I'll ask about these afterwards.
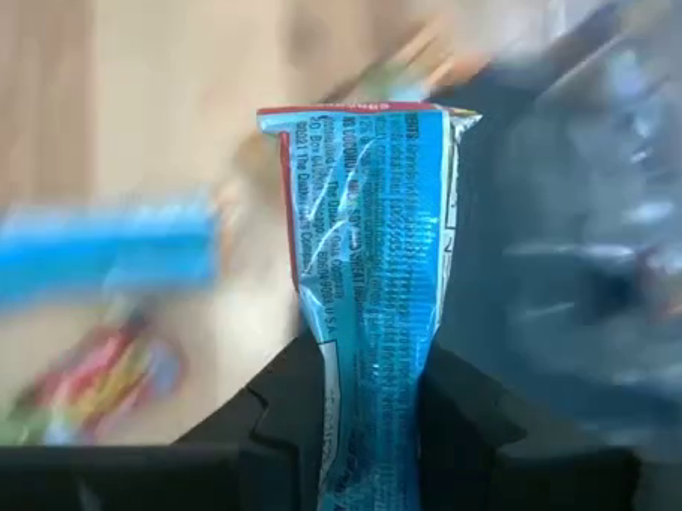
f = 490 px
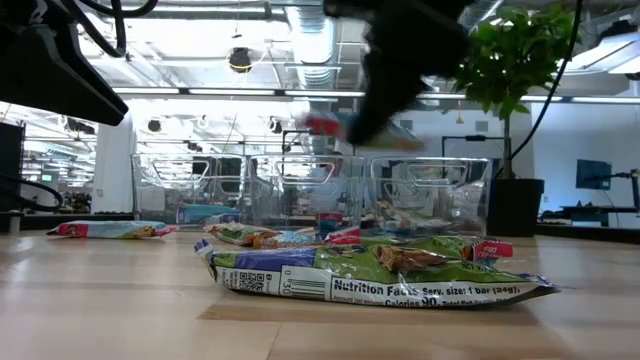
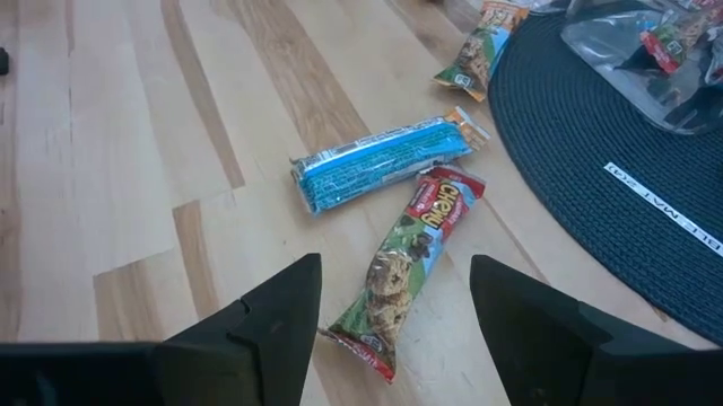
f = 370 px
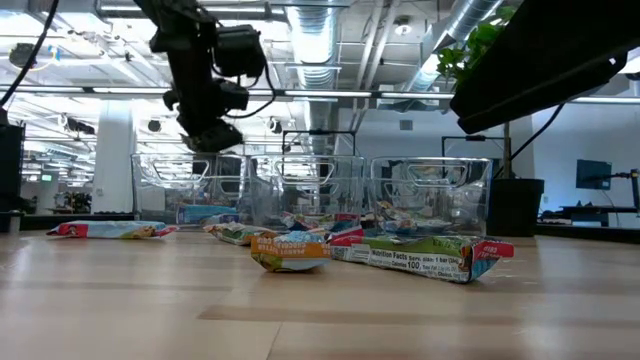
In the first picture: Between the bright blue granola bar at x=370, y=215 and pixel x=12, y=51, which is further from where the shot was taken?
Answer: pixel x=12, y=51
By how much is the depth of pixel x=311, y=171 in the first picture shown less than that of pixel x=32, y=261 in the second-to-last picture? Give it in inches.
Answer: 3.8 inches
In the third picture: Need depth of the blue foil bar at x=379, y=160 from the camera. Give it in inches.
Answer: 8.7 inches
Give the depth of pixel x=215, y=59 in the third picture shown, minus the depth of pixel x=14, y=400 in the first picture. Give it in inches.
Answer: 5.3 inches
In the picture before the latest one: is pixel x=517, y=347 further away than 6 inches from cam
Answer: no
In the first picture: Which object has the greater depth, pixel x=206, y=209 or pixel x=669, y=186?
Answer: pixel x=669, y=186
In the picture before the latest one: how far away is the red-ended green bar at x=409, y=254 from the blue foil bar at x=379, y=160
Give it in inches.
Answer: 2.5 inches
